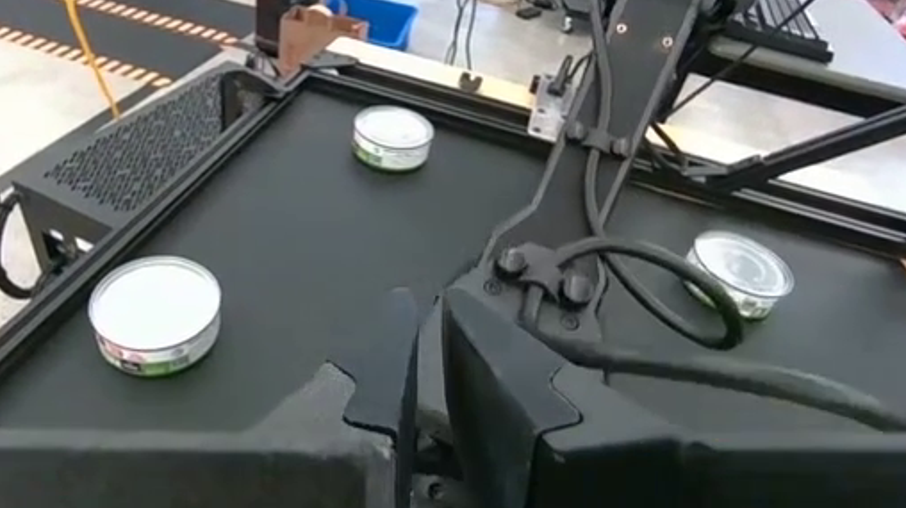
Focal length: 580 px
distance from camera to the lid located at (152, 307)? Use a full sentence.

Looking through the camera, the lid located at (152, 307) is about 39.7 cm away.

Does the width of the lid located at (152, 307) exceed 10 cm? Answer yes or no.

No

